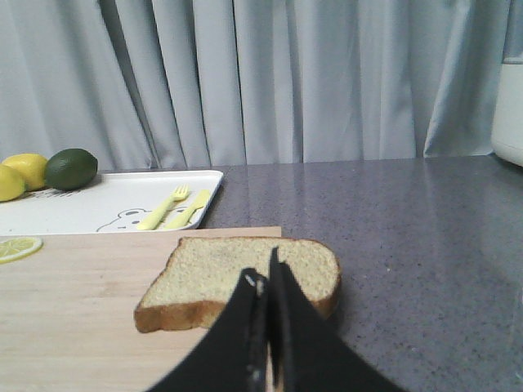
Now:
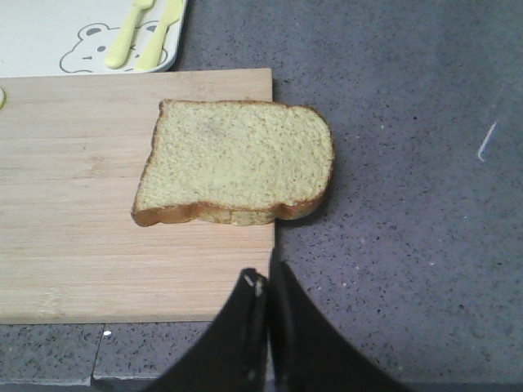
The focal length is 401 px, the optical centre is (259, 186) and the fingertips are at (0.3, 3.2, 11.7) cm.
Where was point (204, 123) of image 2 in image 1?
[218, 250]
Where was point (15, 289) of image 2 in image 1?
out of view
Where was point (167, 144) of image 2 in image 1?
[181, 263]
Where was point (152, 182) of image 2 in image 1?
[160, 288]
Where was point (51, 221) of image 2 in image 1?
[49, 329]
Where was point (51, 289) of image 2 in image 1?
[31, 385]
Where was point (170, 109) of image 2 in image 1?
[188, 242]
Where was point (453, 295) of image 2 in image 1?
out of view
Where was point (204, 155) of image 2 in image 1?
[214, 270]
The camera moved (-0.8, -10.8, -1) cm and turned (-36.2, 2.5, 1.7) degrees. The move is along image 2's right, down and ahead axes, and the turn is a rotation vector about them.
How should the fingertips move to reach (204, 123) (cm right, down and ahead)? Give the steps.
Same point in image 1: (218, 250)
Lens distortion: small
Corrected for the turn = (218, 250) rotated by (36.2, -2.5, -1.7) degrees = (192, -18)
Parallax in y = -18 - 123 = -141 px
Pixels from centre = -18 - 186 = -204 px
Depth = (focal length · move down - pixels from centre · move ahead) / parallax = (401 · (-10.8) - (-204) · (-1)) / (-141) = (-4330.8 - 204) / (-141) = -4534.8 / (-141) = 32.2 cm
Right of the camera = (x - centre x) · depth / focal length = (204 - 259) · 32.2 / 401 = -4.4 cm
Down from the camera = (y - centre y) · depth / focal length = (123 - 186) · 32.2 / 401 = -5.1 cm
From the fingertips = (right, down, depth) - fingertips = (-4.4, -5.1, 32.2) - (0.3, 3.2, 11.7) = (-4.7, -8.3, 20.5) cm
Would the fingertips close on that exact spot? no
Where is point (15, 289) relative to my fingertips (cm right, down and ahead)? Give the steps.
Same point in image 1: out of view, so can't triangulate
Depth ≈ 26.8 cm
Right of the camera ≈ -16.1 cm
Down from the camera ≈ 6.8 cm
From the fingertips = (right, down, depth) - fingertips = (-16.1, 6.8, 26.8) - (0.3, 3.2, 11.7) = (-16.4, 3.6, 15.1) cm
Would the fingertips close on that exact spot? no
